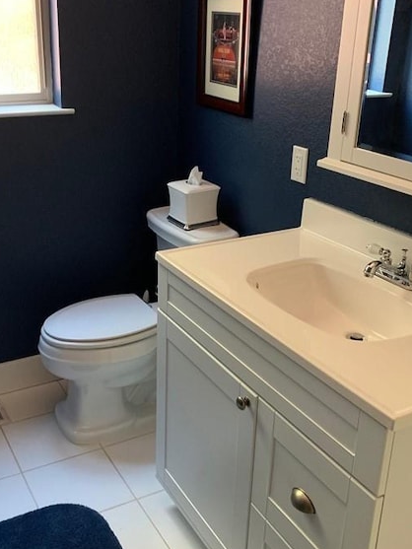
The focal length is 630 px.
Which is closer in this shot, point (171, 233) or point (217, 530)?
point (217, 530)

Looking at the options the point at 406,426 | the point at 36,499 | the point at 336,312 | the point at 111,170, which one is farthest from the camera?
the point at 111,170

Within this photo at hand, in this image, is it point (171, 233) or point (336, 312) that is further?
point (171, 233)

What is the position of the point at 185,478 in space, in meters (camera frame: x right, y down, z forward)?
(-0.06, 0.60, 1.86)

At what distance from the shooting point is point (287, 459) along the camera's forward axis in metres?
1.39

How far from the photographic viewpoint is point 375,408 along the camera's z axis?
1.11 m

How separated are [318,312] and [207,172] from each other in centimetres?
98

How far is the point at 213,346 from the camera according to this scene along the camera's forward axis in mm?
1598

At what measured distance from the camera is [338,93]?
1.76 m

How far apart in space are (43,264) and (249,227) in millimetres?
861

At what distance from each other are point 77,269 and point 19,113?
26.9 inches

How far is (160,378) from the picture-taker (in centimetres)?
190

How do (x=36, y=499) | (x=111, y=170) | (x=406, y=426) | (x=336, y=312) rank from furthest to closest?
1. (x=111, y=170)
2. (x=36, y=499)
3. (x=336, y=312)
4. (x=406, y=426)

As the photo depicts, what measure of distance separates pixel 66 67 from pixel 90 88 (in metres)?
0.12

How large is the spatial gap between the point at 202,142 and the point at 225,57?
0.37m

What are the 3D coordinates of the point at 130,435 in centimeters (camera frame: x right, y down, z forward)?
(-29, 61, 239)

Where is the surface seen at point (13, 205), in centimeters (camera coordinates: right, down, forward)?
(-74, -27, 240)

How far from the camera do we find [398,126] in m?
1.62

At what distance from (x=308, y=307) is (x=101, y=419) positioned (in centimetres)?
102

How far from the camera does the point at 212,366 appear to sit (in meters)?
1.61

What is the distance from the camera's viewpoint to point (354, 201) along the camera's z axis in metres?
1.84

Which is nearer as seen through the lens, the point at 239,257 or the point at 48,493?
the point at 239,257

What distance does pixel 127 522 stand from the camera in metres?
2.00
